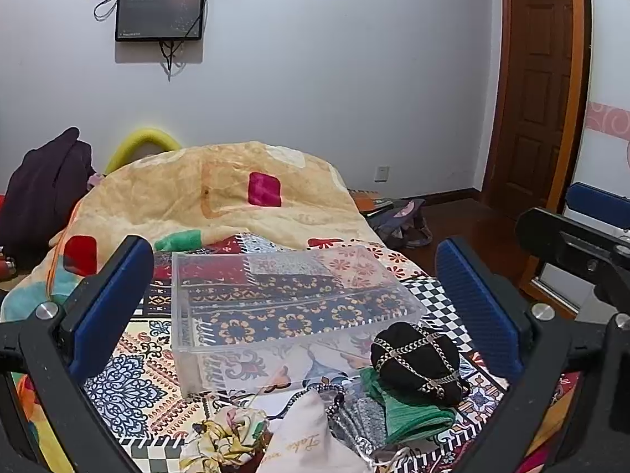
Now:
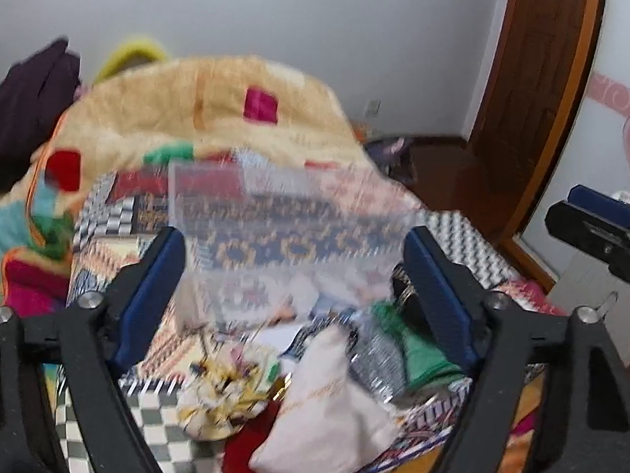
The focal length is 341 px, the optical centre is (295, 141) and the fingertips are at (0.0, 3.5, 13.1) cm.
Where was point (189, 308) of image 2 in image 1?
[193, 378]
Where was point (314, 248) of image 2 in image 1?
[310, 322]
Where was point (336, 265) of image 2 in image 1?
[331, 336]
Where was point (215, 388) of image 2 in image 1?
[213, 443]
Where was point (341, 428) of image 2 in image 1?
out of view
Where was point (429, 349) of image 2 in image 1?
[408, 407]
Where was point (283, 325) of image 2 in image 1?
[277, 391]
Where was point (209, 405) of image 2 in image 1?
[206, 455]
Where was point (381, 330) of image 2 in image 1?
[366, 393]
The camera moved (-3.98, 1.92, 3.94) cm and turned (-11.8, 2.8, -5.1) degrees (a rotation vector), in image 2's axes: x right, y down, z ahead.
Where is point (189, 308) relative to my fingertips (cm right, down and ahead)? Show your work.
In image 1: (193, 378)
Lens distortion: too large to triangulate
Estimated depth ≈ 25.2 cm
Right of the camera ≈ -8.9 cm
Down from the camera ≈ 14.0 cm
Offset = (right, down, depth) - fingertips = (-8.9, 14.0, 25.2) - (0.0, 3.5, 13.1) = (-8.9, 10.5, 12.1) cm
Would the fingertips close on that exact spot? no
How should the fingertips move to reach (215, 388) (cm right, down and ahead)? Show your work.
In image 1: (213, 443)
Lens distortion: too large to triangulate
Estimated depth ≈ 19.0 cm
Right of the camera ≈ -5.7 cm
Down from the camera ≈ 17.6 cm
Offset = (right, down, depth) - fingertips = (-5.7, 17.6, 19.0) - (0.0, 3.5, 13.1) = (-5.7, 14.1, 5.9) cm
Would the fingertips close on that exact spot? no
